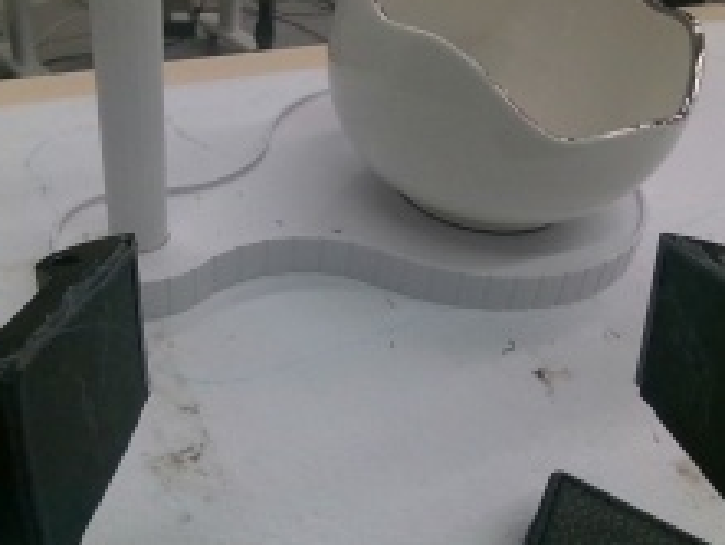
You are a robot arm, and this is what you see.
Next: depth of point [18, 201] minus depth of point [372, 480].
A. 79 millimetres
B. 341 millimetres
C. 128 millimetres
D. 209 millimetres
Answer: A.
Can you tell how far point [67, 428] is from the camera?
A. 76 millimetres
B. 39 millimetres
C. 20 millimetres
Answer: A.
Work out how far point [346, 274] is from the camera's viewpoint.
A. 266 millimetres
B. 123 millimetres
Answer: A.
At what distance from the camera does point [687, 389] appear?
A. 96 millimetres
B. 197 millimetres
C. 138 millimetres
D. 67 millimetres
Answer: A.
